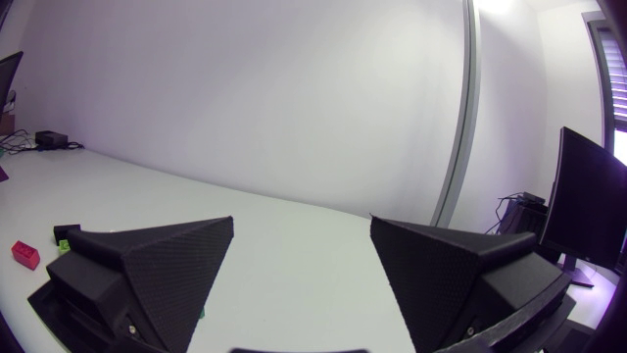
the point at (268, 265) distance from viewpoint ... 38.4 centimeters
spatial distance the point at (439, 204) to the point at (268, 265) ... 58.1 centimeters
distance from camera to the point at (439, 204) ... 64.4 centimeters
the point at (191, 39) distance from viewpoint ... 66.5 centimeters
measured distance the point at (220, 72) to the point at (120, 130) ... 51.8 centimeters
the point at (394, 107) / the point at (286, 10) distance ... 54.9 centimeters
